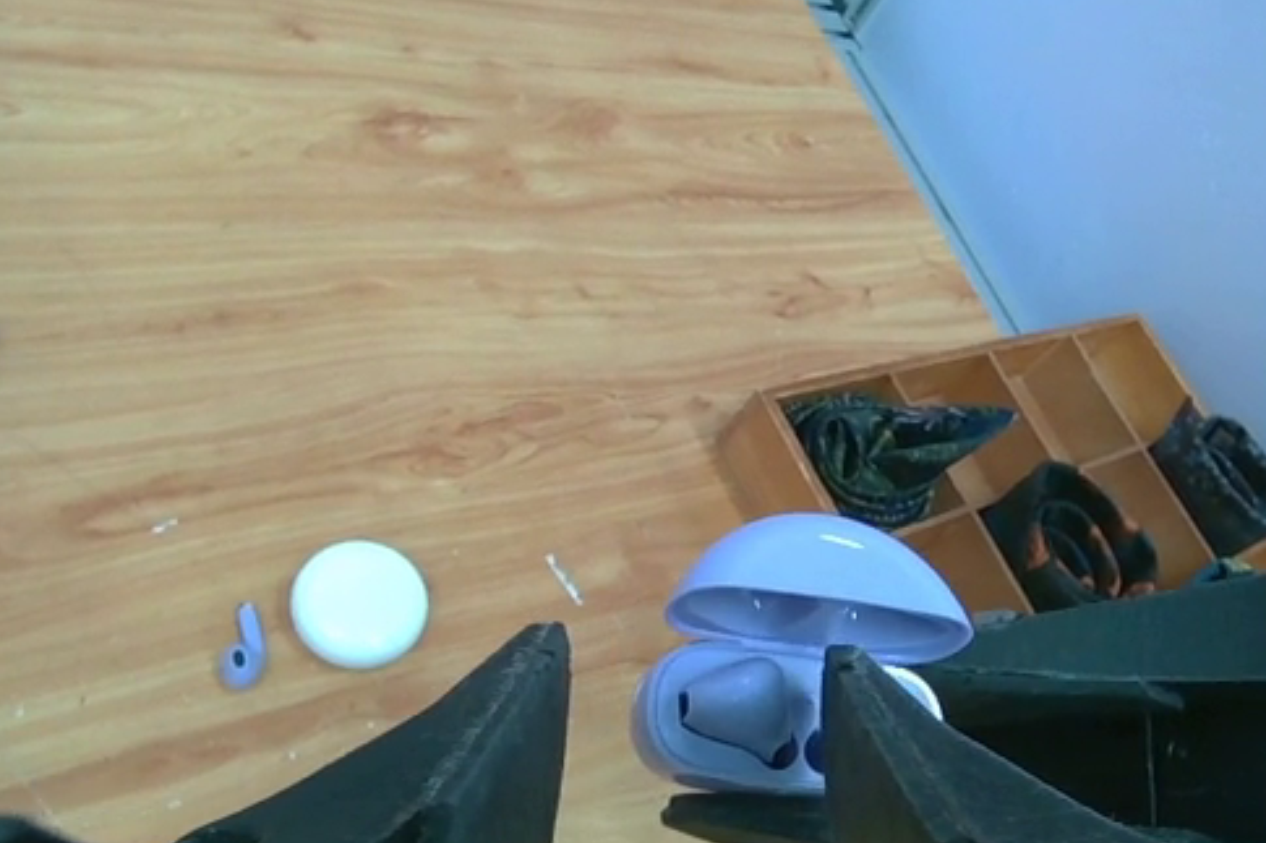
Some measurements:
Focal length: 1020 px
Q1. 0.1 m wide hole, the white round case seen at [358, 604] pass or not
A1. Yes.

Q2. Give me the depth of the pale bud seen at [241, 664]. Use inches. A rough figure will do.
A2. ~14 in.

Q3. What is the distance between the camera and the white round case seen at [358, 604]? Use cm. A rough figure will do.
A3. ~37 cm.

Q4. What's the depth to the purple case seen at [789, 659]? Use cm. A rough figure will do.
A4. ~15 cm.

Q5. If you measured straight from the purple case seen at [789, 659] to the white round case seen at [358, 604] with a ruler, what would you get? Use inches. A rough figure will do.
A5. ~10 in.

